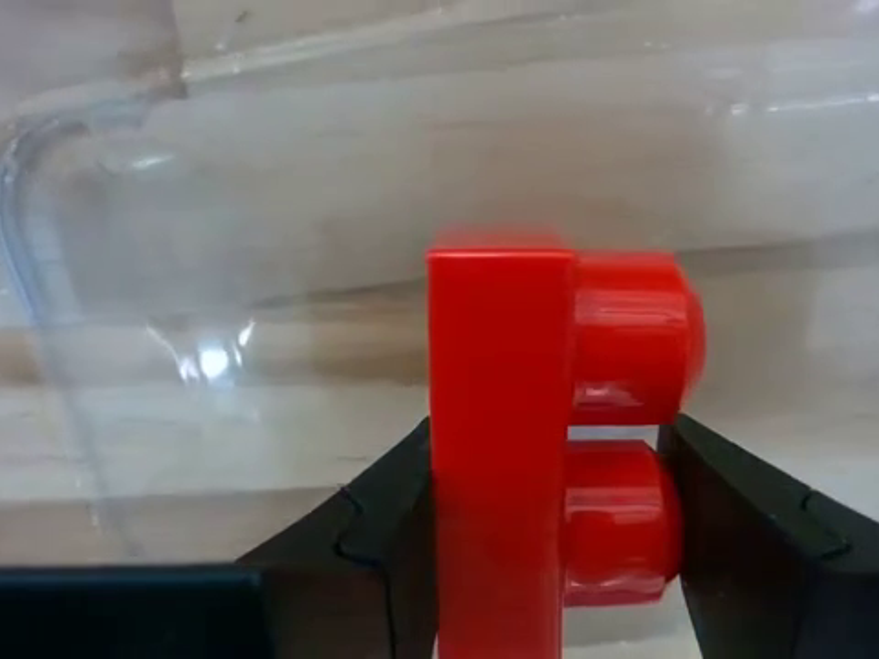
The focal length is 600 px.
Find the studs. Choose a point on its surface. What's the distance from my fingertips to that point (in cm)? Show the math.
Where the fingertips would meet: at (558, 439), depth ≈ 11.0 cm
Studs: at (643, 513), depth ≈ 8.6 cm
Ahead = object depth - fingertip depth = 8.6 - 11.0 = -2.4 cm
Right of the fingertips ≈ 1.0 cm
Down from the fingertips ≈ 0.7 cm
Straight-line distance = √(ahead² + right² + down²) = √((-2.4)² + 1.0² + 0.7²) = 2.7 cm
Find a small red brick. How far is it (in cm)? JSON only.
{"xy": [533, 460], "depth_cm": 7.9}
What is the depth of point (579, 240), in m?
0.122
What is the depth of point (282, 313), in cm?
12.9
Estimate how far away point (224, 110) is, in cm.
11.8
